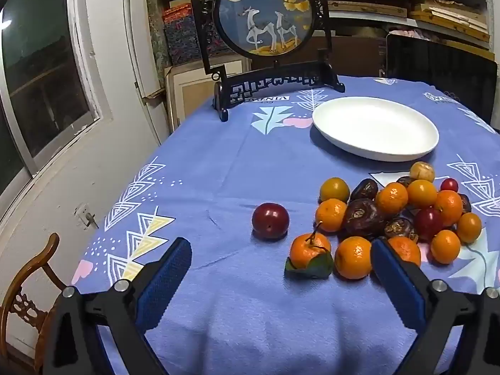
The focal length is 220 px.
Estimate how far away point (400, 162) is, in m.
0.331
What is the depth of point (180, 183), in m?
0.334
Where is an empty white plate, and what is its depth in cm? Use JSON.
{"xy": [376, 127], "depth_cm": 42.3}
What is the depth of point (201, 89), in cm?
134.2
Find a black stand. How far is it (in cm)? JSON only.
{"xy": [266, 15], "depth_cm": 48.6}
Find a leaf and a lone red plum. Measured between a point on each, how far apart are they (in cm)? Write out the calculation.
Leaf: pixel (319, 265), depth ≈ 17.6 cm
Lone red plum: pixel (270, 220), depth ≈ 22.9 cm
Gap across the image ≈ 5.3 cm
Depth gap = 22.9 - 17.6 = 5.3 cm
Total distance = sqrt(gap across the image^2 + depth gap^2) = sqrt(5.3^2 + 5.3^2) = 7.5 cm
